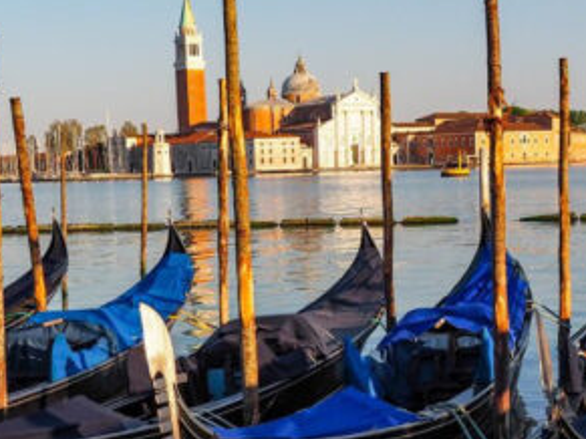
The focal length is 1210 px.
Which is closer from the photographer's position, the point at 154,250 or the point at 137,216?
the point at 154,250

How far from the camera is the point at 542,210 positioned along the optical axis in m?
41.2

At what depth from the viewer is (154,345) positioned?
5.75 meters

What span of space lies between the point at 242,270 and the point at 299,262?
17.0 meters

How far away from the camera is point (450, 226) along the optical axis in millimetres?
32988

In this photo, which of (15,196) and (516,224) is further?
(15,196)

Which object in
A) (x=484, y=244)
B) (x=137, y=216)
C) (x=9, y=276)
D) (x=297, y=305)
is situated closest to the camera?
(x=484, y=244)

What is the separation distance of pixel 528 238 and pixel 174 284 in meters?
16.9

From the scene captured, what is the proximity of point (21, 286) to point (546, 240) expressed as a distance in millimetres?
16419

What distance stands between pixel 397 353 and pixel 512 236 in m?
20.4

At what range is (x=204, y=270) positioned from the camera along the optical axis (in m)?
23.3

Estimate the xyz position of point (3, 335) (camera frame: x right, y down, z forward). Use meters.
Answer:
(-1.99, 0.79, 8.19)

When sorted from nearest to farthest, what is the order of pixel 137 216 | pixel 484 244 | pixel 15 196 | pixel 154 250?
pixel 484 244, pixel 154 250, pixel 137 216, pixel 15 196

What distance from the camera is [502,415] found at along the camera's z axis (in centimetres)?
714

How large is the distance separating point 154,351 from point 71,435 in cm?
152

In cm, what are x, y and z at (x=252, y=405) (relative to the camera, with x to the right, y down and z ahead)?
(-25, 118, 756)

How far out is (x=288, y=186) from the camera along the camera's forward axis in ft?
263

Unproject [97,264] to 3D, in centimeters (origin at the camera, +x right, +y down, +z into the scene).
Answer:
(-414, 96, 2545)

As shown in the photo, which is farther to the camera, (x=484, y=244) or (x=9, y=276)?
(x=9, y=276)

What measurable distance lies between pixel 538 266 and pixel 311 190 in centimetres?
4928

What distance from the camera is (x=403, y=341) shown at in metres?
8.81

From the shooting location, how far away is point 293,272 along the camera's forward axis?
22599 mm

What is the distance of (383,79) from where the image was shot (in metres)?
12.2
